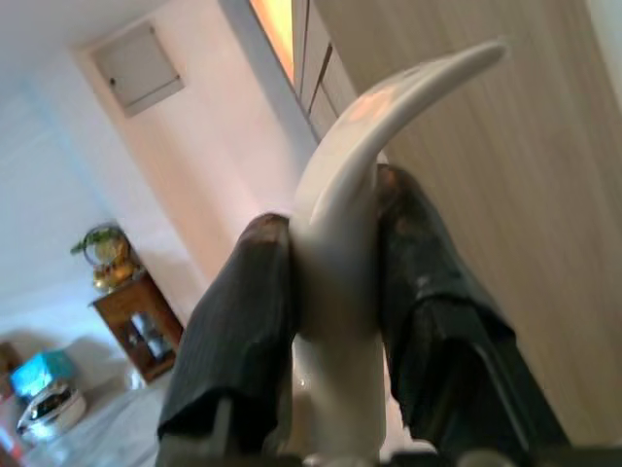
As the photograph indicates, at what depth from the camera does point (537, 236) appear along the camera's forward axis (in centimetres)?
82.0

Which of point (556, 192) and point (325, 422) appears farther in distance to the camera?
point (556, 192)

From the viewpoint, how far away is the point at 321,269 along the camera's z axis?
0.076m

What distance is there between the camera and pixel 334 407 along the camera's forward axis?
87 mm

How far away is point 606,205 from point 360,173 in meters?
0.955

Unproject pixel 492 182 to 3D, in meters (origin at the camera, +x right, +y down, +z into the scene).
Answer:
(0.365, -0.095, 0.794)

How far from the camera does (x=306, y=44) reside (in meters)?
1.086

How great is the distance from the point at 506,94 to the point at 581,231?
327mm

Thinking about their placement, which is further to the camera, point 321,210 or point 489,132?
point 489,132

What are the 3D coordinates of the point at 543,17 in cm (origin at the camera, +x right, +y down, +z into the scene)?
(43.8, -40.0, 74.2)

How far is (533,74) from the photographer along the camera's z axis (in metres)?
0.757

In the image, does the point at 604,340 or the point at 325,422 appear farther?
the point at 604,340

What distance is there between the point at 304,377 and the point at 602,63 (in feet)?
3.085

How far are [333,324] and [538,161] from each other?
0.853 meters

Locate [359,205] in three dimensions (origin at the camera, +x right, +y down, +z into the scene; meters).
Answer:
(0.008, -0.004, 0.069)

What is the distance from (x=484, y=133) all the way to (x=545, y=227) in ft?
0.778

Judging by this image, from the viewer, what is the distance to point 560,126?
77.6 centimetres

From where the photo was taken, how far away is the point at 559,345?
88.2cm

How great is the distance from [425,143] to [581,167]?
32.3cm

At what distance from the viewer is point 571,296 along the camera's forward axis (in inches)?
33.56

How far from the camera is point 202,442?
0.283 ft
